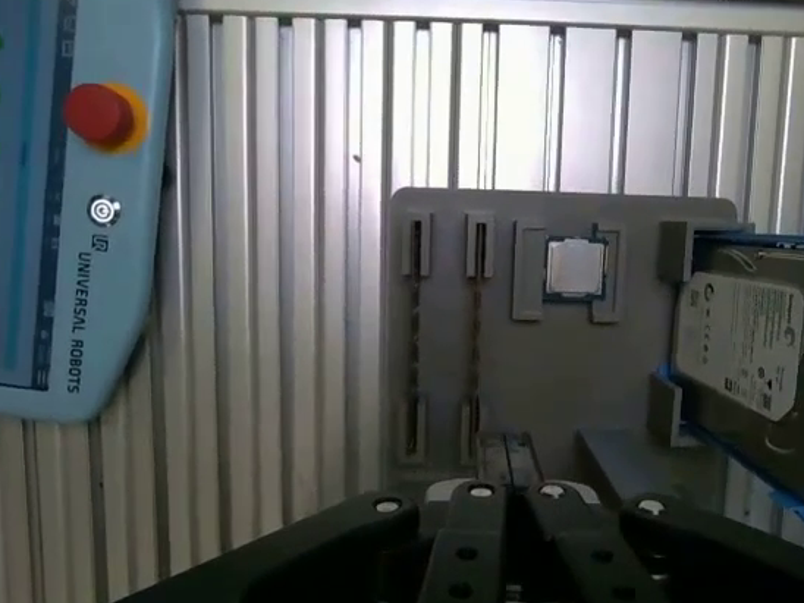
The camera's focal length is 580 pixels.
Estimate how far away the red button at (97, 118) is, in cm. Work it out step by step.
Actual size ≈ 2.8 cm
Edge pixels: (86, 141), (112, 90)
Apparent size = √((112 − 86)² + (141 − 90)²) = 57 px
Depth = focal length × actual size / apparent size = 580 × 2.8 / 57 = 28.5 cm
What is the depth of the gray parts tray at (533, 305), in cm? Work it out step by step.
Actual size ≈ 17.1 cm
Edge pixels: (388, 337), (669, 342)
Apparent size = √((669 − 388)² + (342 − 337)²) = 281 px
Depth = focal length × actual size / apparent size = 580 × 17.1 / 281 = 35.3 cm
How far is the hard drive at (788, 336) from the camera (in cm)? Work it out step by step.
Actual size ≈ 10.1 cm
Edge pixels: (772, 483), (799, 248)
Apparent size = √((799 − 772)² + (483 − 248)²) = 237 px
Depth = focal length × actual size / apparent size = 580 × 10.1 / 237 = 24.7 cm
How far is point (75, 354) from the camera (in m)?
0.317
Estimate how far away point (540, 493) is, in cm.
11.7
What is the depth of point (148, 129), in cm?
30.5
